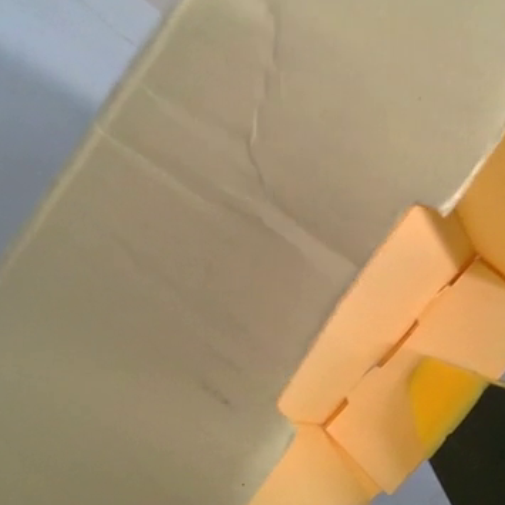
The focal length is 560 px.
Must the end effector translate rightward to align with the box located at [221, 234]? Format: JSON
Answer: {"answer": false}
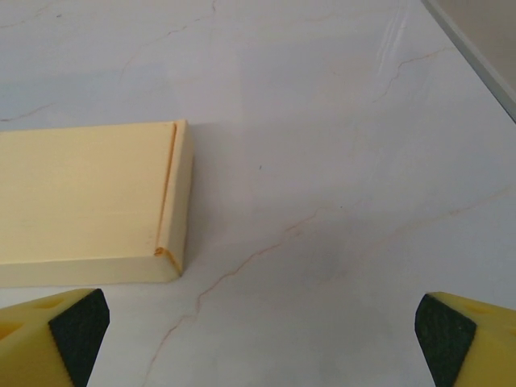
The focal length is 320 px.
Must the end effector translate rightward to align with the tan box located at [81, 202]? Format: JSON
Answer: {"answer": false}
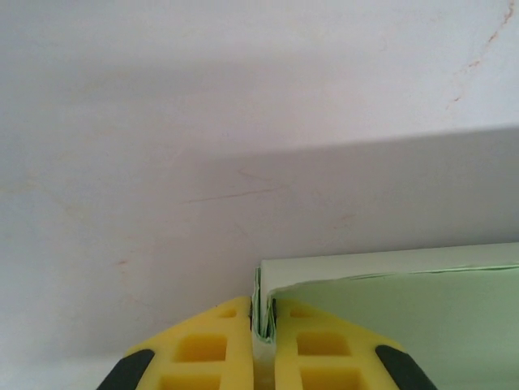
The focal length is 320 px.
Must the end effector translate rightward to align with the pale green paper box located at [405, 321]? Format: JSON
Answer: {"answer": true}
